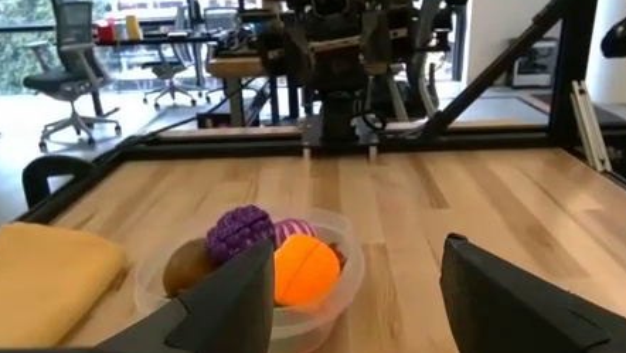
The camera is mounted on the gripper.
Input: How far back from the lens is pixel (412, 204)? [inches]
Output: Pixel (412, 204) is at a depth of 22.3 inches.
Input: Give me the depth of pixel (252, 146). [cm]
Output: The camera sees pixel (252, 146) at a depth of 76.8 centimeters.
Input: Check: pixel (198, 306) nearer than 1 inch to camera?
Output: No.
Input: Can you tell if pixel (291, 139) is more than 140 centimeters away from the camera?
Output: No.
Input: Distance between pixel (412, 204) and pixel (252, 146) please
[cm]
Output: The real-world distance between pixel (412, 204) and pixel (252, 146) is approximately 31.3 centimeters.
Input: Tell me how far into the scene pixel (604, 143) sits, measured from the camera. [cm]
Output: The depth of pixel (604, 143) is 67.1 centimeters.
